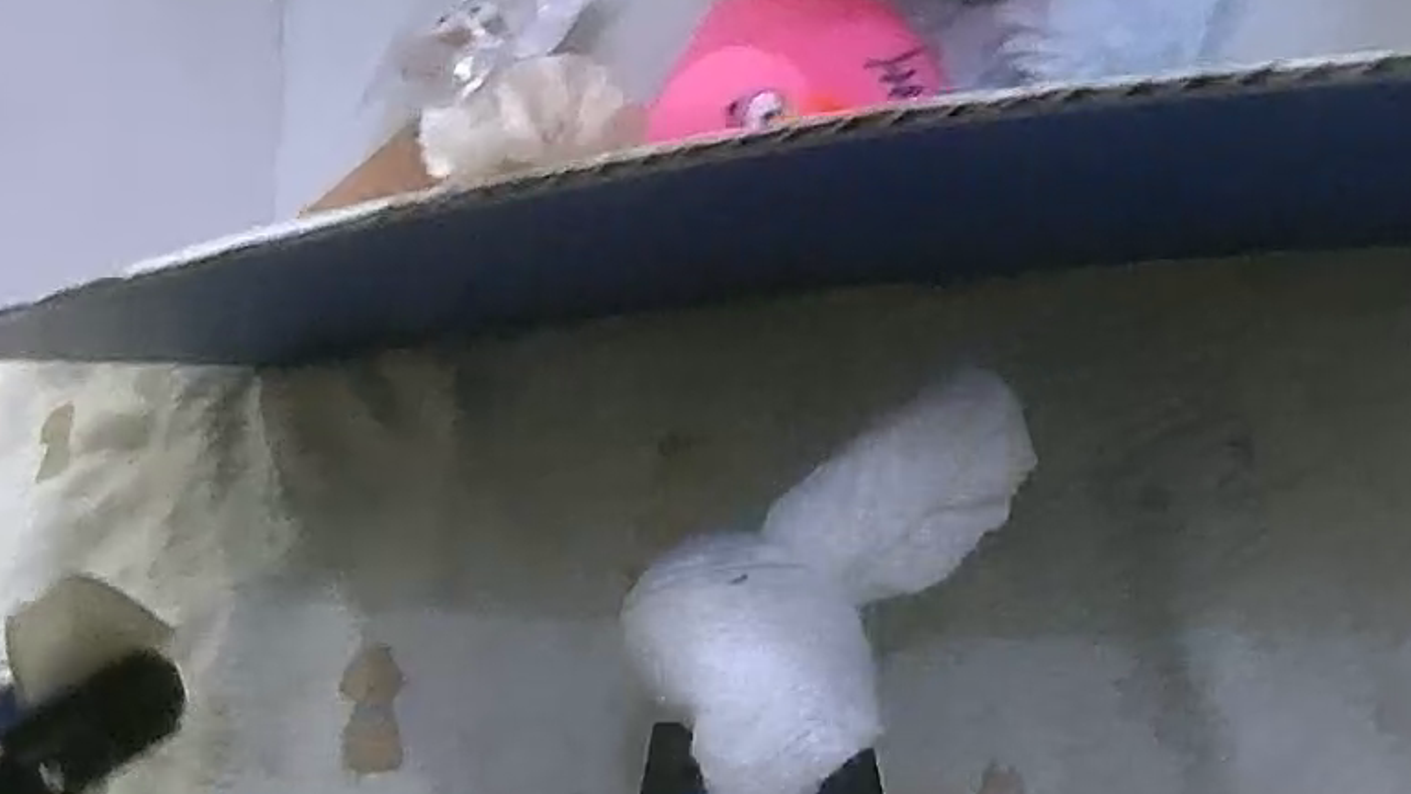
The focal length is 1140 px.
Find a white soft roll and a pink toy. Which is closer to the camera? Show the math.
White soft roll: pixel (745, 627), depth ≈ 12.3 cm
Pink toy: pixel (805, 46), depth ≈ 14.8 cm
Comparison: 12.3 < 14.8
Closer to the camera: white soft roll
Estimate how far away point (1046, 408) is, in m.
0.179
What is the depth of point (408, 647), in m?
0.225
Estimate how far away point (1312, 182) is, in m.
0.103
